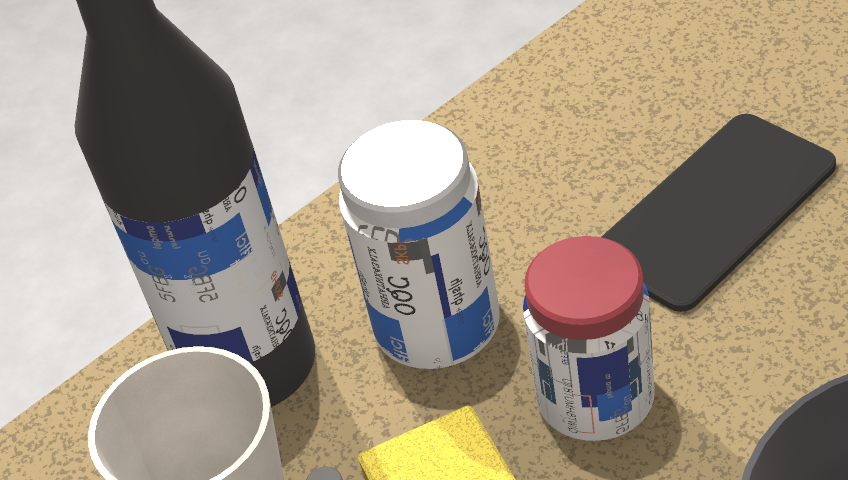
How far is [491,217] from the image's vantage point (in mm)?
869

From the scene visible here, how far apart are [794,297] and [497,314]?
0.521 feet

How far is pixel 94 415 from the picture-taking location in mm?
666

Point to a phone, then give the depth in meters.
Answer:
(719,207), 0.837 meters

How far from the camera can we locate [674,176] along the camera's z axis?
85.9cm

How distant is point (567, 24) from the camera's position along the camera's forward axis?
979 millimetres

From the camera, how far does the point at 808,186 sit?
838mm

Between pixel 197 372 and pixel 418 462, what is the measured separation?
0.118 m

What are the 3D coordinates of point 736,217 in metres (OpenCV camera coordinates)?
(0.174, -0.013, 0.830)

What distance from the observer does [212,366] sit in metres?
0.688

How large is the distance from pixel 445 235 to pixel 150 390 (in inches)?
6.24

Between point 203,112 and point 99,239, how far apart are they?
1277mm

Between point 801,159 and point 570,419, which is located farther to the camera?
point 801,159

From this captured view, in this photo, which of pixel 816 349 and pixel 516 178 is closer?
pixel 816 349

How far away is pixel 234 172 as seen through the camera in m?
0.691

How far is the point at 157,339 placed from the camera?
84.2cm

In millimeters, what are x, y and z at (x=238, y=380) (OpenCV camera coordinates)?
(-85, 65, 686)

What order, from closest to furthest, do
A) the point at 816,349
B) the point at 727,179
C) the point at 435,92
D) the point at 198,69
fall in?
the point at 198,69
the point at 816,349
the point at 727,179
the point at 435,92
